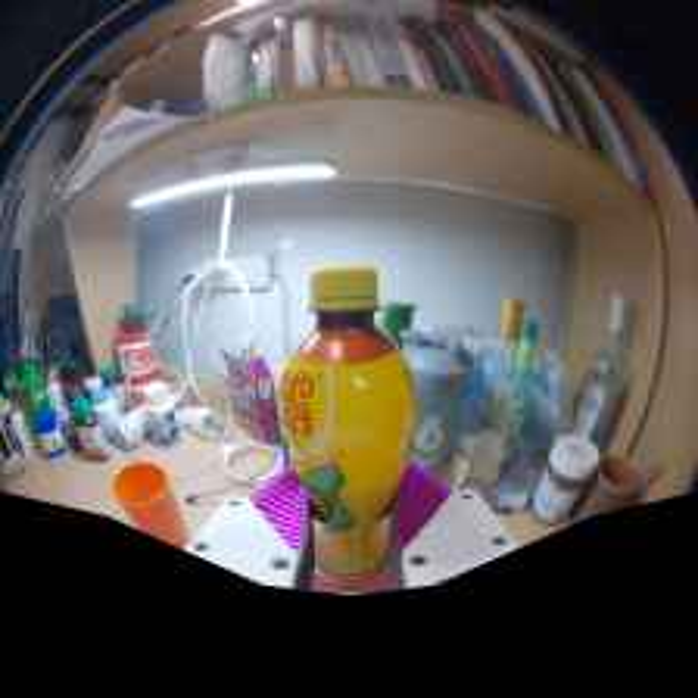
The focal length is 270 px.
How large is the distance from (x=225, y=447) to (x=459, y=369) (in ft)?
1.28

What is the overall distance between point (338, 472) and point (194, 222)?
0.72 meters

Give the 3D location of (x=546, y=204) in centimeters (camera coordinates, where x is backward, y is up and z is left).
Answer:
(-34.3, 26.3, -36.0)

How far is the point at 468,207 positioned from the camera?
1.636 ft

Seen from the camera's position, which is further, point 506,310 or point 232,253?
point 232,253

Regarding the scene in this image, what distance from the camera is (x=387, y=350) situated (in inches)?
3.47

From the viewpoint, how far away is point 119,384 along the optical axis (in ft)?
1.41

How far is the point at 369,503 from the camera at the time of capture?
9.1 cm

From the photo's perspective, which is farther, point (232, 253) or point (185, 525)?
point (232, 253)

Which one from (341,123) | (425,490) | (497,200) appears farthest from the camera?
(497,200)

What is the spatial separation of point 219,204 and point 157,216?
0.23m

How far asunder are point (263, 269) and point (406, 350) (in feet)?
1.33

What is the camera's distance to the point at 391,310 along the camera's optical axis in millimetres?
369

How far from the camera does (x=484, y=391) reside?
12.47 inches

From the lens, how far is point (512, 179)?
0.941 ft

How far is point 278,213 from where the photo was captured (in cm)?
54.4

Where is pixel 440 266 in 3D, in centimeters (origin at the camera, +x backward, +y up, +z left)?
(-54.1, 17.3, -19.2)

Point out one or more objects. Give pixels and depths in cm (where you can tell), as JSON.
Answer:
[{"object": "orange cup", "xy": [148, 500]}, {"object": "strip light", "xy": [266, 176], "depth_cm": 26.9}, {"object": "desk", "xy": [219, 490], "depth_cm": 31.6}, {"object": "white-capped jar", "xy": [565, 475], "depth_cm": 22.2}]
